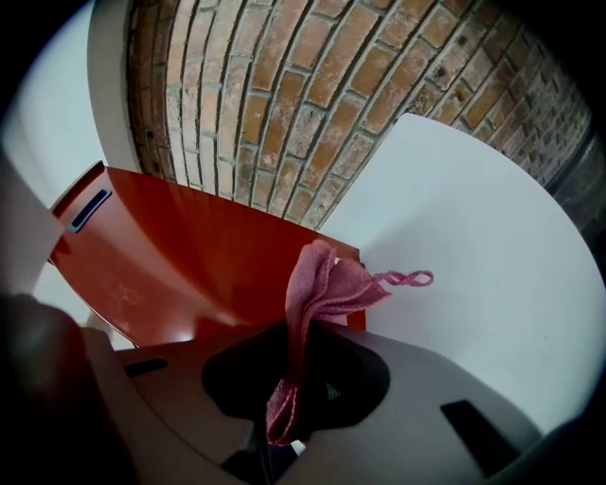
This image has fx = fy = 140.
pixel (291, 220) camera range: 48.1 centimeters
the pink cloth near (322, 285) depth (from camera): 10.8 centimeters
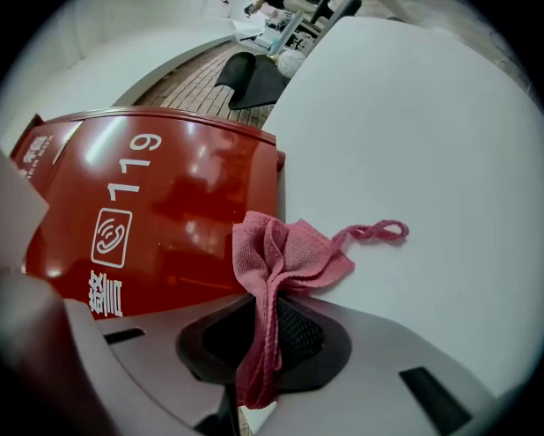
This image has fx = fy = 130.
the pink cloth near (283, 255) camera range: 10.8 centimeters
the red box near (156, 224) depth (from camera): 8.5 centimeters
